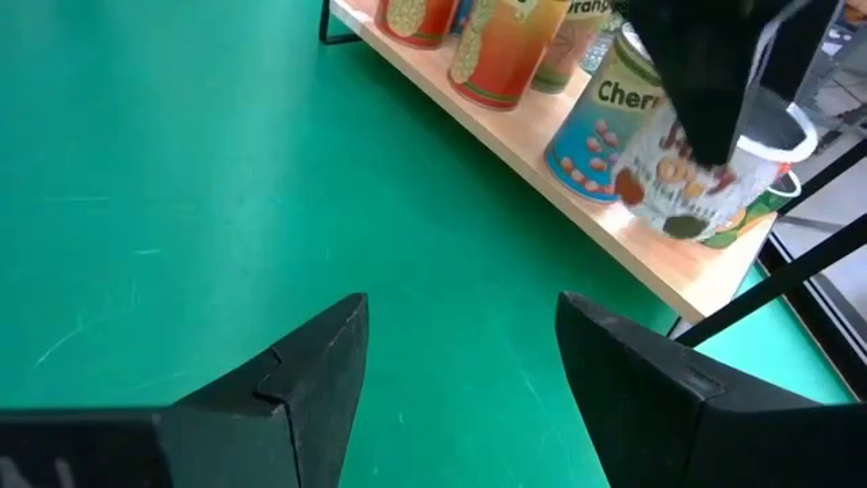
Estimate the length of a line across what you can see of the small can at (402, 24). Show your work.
Physical span ≈ 6.1 cm
Opposite edges: (377, 24), (450, 24)
Span in the image = 450 − 377 = 73 px
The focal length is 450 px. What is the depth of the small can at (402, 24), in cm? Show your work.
Depth = focal length × physical span ÷ span in the image = 450 × 6.1 ÷ 73 = 37.6 cm
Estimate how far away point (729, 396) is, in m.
0.060
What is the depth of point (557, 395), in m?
0.257
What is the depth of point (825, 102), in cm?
315.8
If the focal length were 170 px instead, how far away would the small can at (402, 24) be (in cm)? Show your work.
Depth = focal length × physical span ÷ span in the image = 170 × 6.1 ÷ 73 = 14.2 cm
